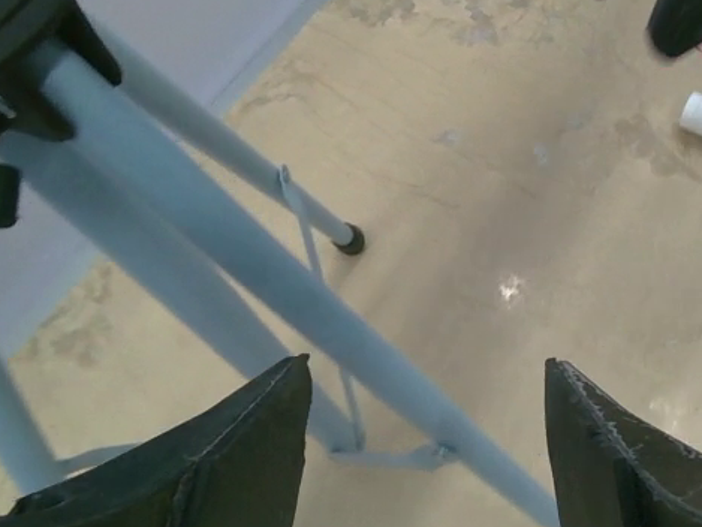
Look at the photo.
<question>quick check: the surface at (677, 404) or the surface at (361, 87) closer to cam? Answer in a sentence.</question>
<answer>Looking at the surface at (677, 404) and the surface at (361, 87), the camera sits closer to the surface at (677, 404).</answer>
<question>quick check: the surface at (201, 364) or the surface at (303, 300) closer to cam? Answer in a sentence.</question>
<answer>Looking at the surface at (201, 364) and the surface at (303, 300), the camera sits closer to the surface at (303, 300).</answer>
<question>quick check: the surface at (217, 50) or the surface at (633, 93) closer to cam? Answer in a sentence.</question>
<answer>Looking at the surface at (217, 50) and the surface at (633, 93), the camera sits closer to the surface at (633, 93).</answer>
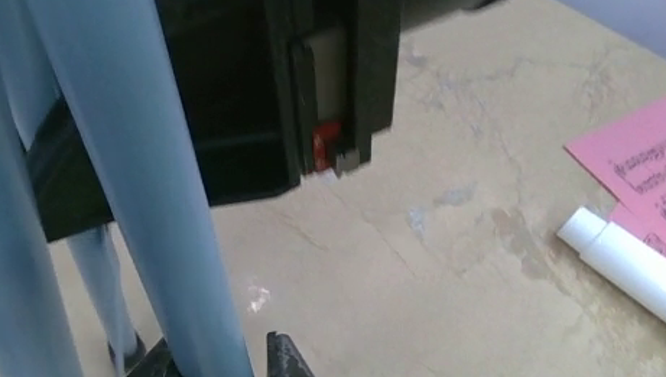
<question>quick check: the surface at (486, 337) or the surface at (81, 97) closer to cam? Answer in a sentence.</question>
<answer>Looking at the surface at (486, 337) and the surface at (81, 97), the camera sits closer to the surface at (81, 97).</answer>
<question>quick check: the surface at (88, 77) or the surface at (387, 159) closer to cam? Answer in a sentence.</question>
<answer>Looking at the surface at (88, 77) and the surface at (387, 159), the camera sits closer to the surface at (88, 77).</answer>
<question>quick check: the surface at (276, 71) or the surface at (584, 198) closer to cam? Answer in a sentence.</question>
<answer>Looking at the surface at (276, 71) and the surface at (584, 198), the camera sits closer to the surface at (276, 71).</answer>
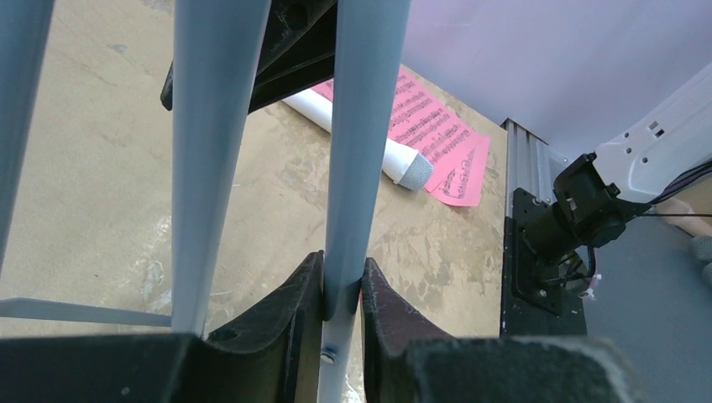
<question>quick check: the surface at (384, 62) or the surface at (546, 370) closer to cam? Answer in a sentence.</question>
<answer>Looking at the surface at (384, 62) and the surface at (546, 370), the camera sits closer to the surface at (546, 370).</answer>
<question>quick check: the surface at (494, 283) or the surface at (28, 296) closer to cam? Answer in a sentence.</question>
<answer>Looking at the surface at (494, 283) and the surface at (28, 296), the camera sits closer to the surface at (28, 296).</answer>
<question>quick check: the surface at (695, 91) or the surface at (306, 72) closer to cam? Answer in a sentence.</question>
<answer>Looking at the surface at (695, 91) and the surface at (306, 72), the camera sits closer to the surface at (306, 72).</answer>
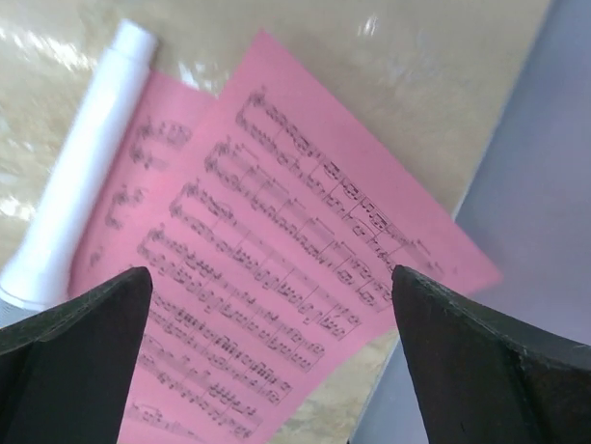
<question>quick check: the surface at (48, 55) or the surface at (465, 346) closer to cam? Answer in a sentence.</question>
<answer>Looking at the surface at (48, 55) and the surface at (465, 346), the camera sits closer to the surface at (465, 346).</answer>
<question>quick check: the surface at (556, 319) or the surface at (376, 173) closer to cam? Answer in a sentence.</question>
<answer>Looking at the surface at (556, 319) and the surface at (376, 173), the camera sits closer to the surface at (556, 319).</answer>
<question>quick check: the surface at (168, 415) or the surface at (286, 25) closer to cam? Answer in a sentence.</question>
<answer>Looking at the surface at (168, 415) and the surface at (286, 25), the camera sits closer to the surface at (286, 25).</answer>
